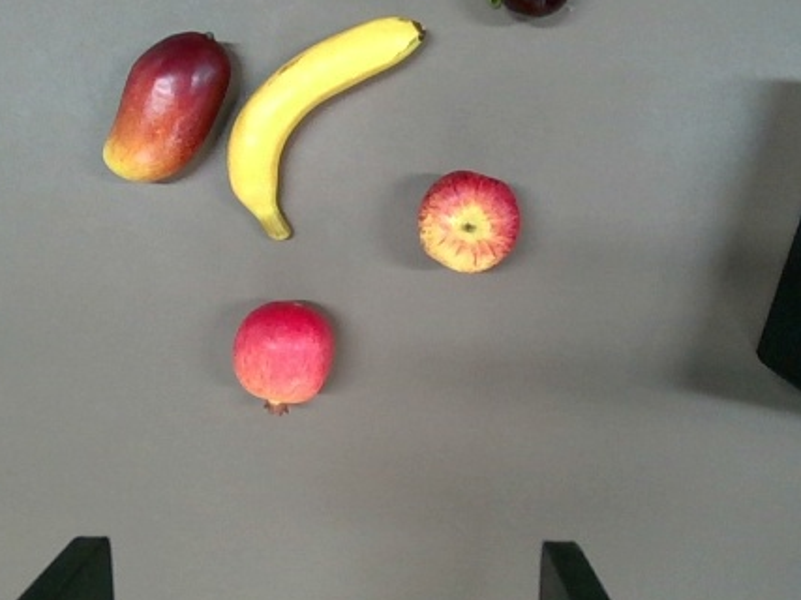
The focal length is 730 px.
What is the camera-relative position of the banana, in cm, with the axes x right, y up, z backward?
(-0.6, 18.1, -51.9)
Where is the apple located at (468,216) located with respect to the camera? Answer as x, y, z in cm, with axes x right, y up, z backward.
(6.8, 6.2, -51.2)
